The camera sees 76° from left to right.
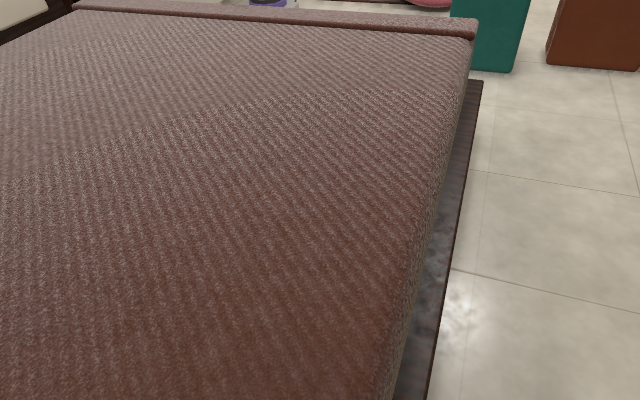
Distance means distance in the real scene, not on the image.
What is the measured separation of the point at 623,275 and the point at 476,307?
54.9cm

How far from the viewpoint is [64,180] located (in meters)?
1.07

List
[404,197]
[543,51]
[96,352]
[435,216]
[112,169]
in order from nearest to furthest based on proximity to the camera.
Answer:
1. [96,352]
2. [404,197]
3. [112,169]
4. [435,216]
5. [543,51]

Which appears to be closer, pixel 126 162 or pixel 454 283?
pixel 126 162

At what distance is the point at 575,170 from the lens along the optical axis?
6.061ft

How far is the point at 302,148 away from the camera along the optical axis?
1101 millimetres

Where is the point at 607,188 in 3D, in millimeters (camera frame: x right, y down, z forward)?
(1236, -49, 1751)

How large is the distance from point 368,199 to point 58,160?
0.87 m

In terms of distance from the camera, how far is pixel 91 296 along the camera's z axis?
79.6 centimetres

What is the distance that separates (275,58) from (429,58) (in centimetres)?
56.0

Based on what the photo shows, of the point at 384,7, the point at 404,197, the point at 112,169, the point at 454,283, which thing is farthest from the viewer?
the point at 384,7

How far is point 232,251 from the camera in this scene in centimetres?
85.5

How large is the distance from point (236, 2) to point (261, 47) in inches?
105.44

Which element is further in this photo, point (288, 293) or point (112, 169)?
point (112, 169)

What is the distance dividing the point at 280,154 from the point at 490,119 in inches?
60.24

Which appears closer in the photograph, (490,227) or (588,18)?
(490,227)

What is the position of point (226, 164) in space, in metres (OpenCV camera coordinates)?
(-0.246, -0.094, 1.073)

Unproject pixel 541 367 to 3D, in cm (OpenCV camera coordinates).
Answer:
(66.6, 50.4, 122.6)

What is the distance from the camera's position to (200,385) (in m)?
0.66

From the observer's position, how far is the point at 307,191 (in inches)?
38.36

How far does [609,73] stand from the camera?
2.45m

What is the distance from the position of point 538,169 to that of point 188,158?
1560 mm

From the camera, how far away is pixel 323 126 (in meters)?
1.17
